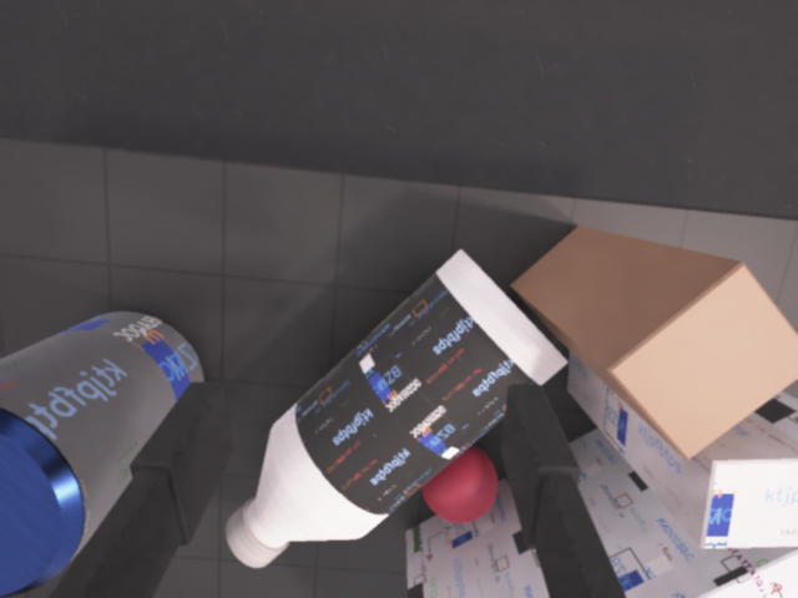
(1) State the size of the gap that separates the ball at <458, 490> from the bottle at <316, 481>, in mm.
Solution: Approx. 6 mm
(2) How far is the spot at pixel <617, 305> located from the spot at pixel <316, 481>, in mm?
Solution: Approx. 135 mm
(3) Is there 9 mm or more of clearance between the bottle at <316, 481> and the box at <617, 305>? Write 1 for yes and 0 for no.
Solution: 0
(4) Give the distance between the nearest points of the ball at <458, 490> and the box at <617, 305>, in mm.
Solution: Approx. 70 mm
